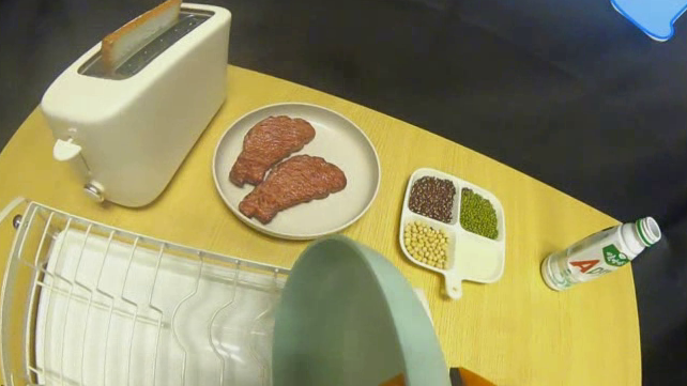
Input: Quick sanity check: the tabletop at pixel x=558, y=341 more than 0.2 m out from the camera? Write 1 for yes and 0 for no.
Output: 1
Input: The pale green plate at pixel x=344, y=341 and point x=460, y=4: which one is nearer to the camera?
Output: The pale green plate at pixel x=344, y=341.
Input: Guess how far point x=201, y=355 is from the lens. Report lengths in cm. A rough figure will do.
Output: 28 cm.
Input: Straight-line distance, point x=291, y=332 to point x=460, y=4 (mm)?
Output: 521 mm.
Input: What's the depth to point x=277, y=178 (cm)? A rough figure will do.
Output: 41 cm.
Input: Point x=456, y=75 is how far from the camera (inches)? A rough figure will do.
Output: 22 in.
